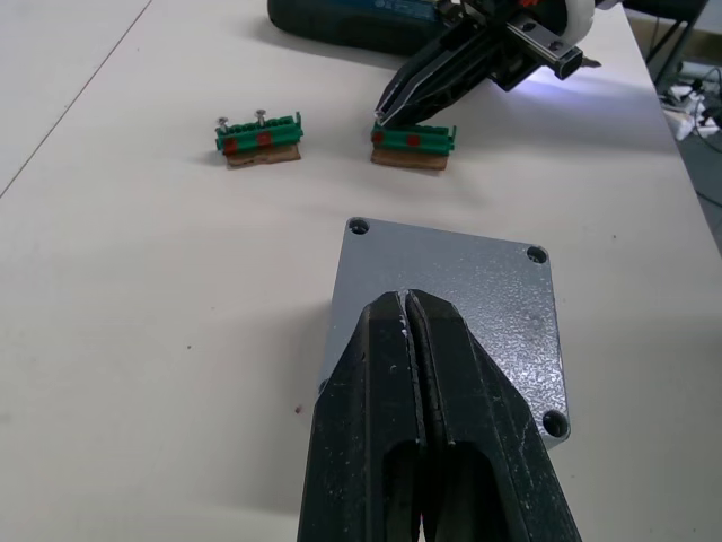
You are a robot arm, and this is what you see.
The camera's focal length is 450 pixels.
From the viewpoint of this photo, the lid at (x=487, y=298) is 0.142 metres away.
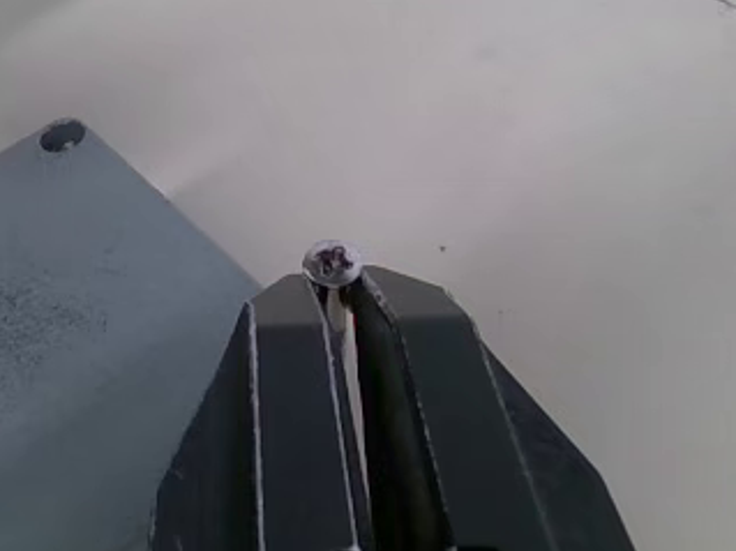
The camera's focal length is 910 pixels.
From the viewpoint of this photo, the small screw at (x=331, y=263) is 0.108 metres away.
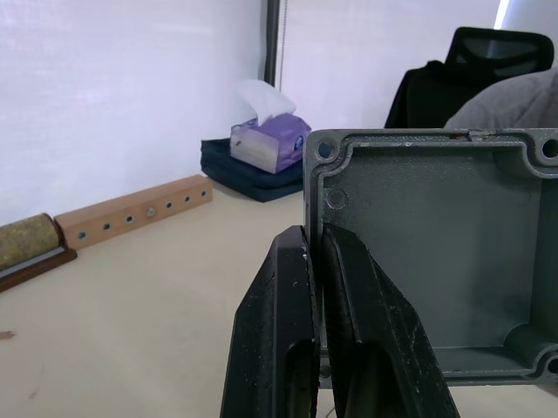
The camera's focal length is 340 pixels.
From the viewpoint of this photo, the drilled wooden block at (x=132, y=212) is 0.443 metres away.
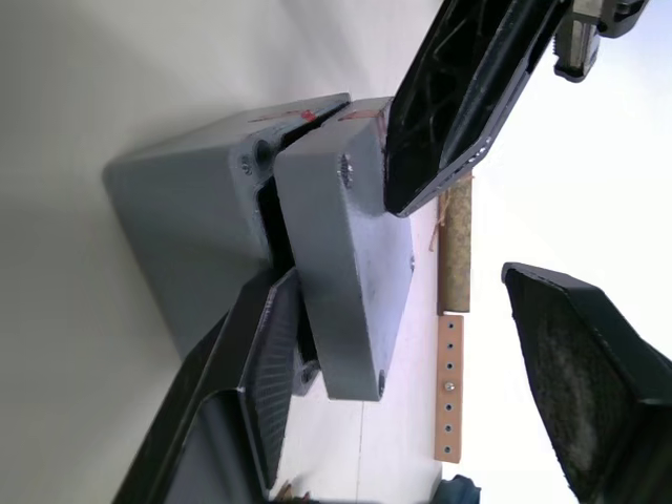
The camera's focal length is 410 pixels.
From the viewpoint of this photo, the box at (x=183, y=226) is 0.094 metres away.
